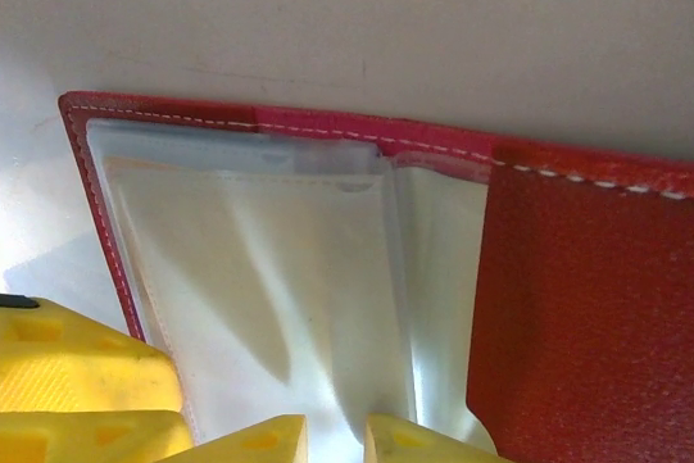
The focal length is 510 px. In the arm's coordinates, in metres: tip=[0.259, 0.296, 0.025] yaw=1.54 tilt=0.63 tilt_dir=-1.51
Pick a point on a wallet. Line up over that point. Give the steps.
Wallet: at (604, 384)
Spot straight below the gripper: (342, 433)
Offset right in the image ≈ 0.037 m
Offset up in the image ≈ 0.032 m
Image right, in the arm's axes = (cos(yaw), sin(yaw)) = (cos(1.54), sin(1.54)) = (0.031, 1.000)
Image up, in the arm's axes = (-sin(yaw), cos(yaw)) = (-1.000, 0.031)
Move = offset right × image right + offset up × image up = 0.037 × (0.031, 1.000) + 0.032 × (-1.000, 0.031) = (-0.031, 0.038) m
New position = tip + move = (0.259, 0.296) + (-0.031, 0.038) = (0.228, 0.334) m
Length of the move = √((-0.031)² + 0.038²) = 0.049 m
Already lined up (within 0.02 m)? 0.049 ≥ 0.02, so no
